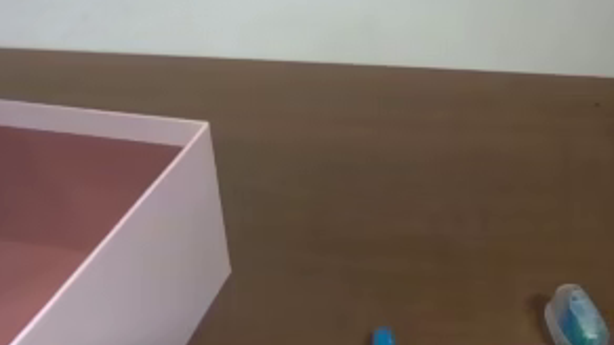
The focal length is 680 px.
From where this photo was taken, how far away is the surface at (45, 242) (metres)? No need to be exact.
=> Somewhere near 0.41 m.
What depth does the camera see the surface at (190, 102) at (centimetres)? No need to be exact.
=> About 58 cm from the camera.
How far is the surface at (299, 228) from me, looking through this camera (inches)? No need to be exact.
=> Its depth is about 16 in.
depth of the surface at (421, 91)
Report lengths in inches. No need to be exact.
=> Estimated at 23 in.
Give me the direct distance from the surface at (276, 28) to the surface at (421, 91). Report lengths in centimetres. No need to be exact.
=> approx 15 cm
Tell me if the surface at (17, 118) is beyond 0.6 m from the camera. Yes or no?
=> No.
